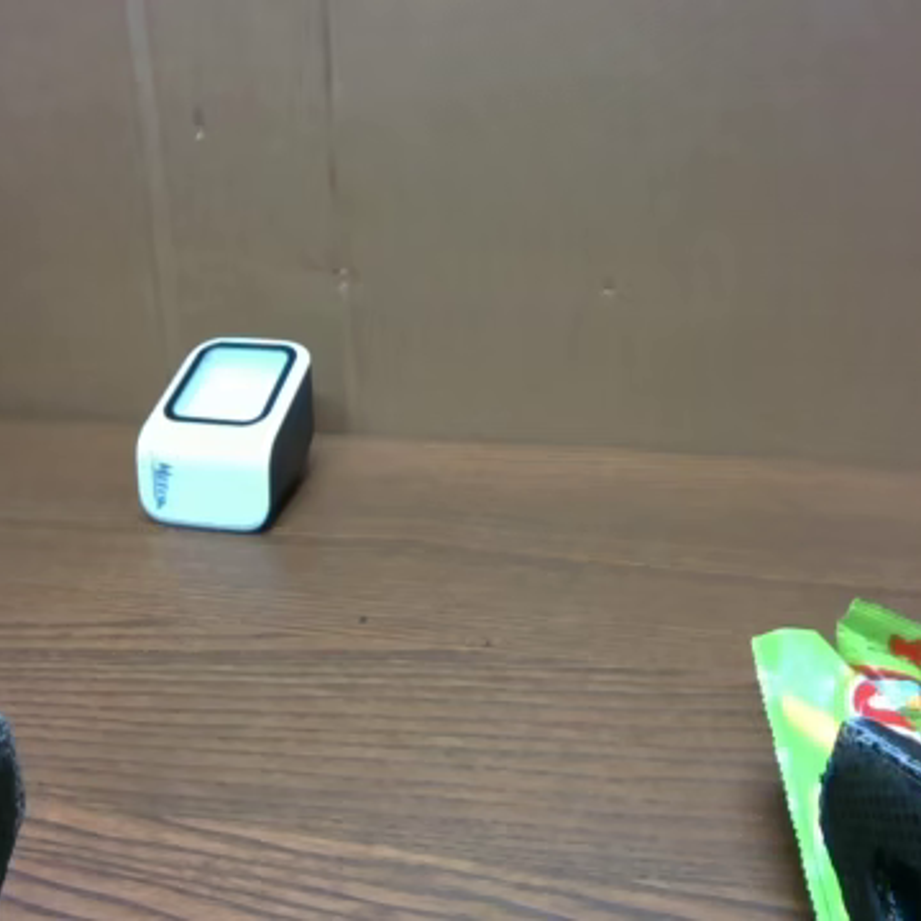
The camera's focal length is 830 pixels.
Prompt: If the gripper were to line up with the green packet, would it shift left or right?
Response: right

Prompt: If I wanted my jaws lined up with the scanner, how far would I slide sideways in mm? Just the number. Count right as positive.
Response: -118

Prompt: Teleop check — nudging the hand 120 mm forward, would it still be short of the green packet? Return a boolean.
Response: True

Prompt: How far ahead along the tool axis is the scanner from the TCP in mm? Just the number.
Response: 394

